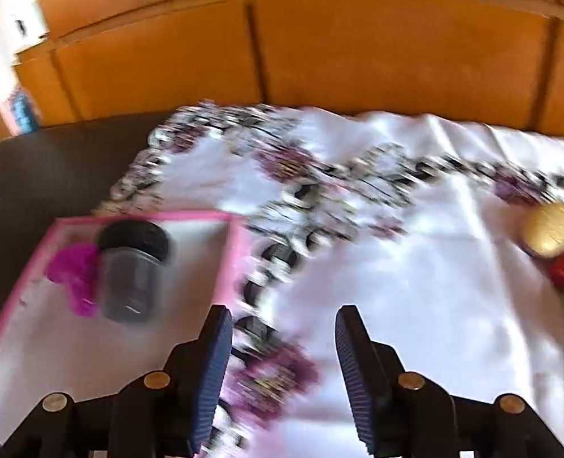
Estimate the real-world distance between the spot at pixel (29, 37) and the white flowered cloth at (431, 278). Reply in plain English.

I get 86.4 centimetres.

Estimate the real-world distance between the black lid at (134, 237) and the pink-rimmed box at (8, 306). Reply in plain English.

I get 13.9 centimetres.

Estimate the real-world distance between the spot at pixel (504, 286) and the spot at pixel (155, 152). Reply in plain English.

I get 38.4 centimetres.

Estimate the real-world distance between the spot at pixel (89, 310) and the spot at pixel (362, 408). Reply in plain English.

I get 21.8 centimetres.

